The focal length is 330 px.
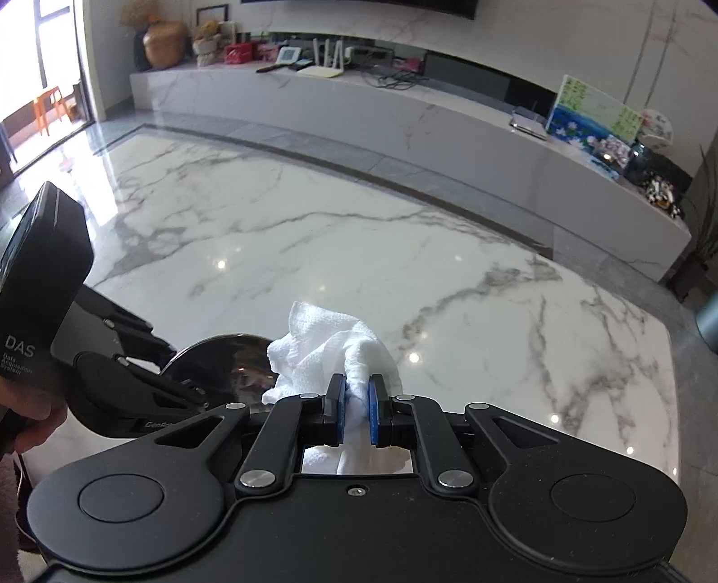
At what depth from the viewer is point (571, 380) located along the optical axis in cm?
31.2

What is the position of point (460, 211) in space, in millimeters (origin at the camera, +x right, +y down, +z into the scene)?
(381, -301, 1204)

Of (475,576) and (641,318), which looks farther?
(641,318)

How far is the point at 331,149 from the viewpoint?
1425 mm

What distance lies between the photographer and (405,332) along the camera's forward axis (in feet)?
1.103

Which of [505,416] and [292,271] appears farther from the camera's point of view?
[292,271]

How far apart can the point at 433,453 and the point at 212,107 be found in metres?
2.079

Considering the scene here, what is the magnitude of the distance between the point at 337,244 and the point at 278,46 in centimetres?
171.3

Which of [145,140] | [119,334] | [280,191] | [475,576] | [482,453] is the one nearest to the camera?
[475,576]

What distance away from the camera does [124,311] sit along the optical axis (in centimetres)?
20.7

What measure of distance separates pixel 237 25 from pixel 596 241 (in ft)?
7.175

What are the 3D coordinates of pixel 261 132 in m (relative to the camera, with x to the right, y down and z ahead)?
(-0.488, -0.805, 1.519)

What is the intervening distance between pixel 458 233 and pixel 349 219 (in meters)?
0.152

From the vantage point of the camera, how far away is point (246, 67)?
1410 millimetres

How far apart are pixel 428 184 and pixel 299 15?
113.0 cm

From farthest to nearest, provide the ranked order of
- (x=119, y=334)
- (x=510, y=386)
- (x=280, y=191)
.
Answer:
(x=280, y=191) > (x=510, y=386) > (x=119, y=334)

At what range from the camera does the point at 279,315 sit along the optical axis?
1.096ft

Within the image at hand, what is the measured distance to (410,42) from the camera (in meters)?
1.199

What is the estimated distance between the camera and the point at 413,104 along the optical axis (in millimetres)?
1193

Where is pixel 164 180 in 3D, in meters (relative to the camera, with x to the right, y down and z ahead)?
(-0.332, -0.192, 0.487)

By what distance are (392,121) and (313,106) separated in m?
0.391

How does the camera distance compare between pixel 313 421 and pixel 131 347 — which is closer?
pixel 313 421

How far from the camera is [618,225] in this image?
107.0cm
